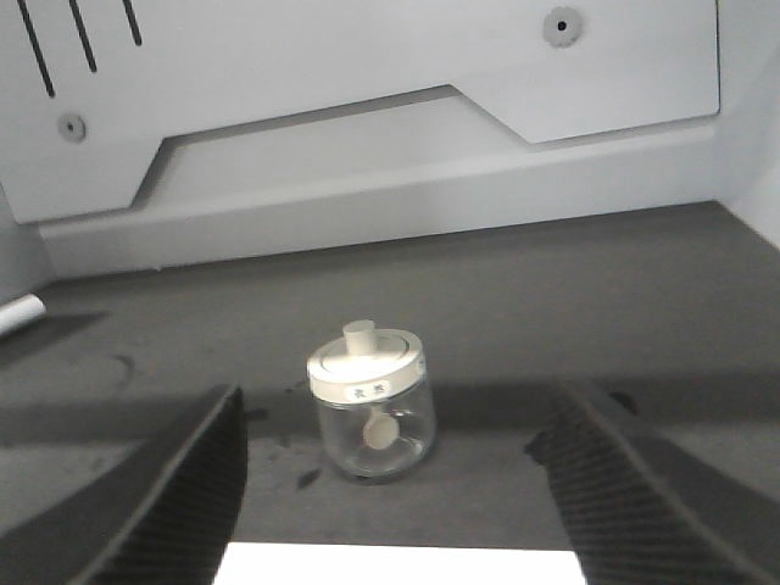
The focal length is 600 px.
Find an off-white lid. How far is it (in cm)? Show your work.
Location: (369, 365)
Endpoints: (307, 368), (423, 354)
Size in the image = sqrt((423 - 307)^2 + (368 - 354)^2) = 117 px
Physical size: about 8.1 cm
Distance from the camera = focal length * physical size / size in the image = 600 * 8.1 / 117 = 41.5 cm
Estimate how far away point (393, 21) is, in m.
0.916
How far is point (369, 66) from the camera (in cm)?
94.7
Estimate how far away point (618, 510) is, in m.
0.087
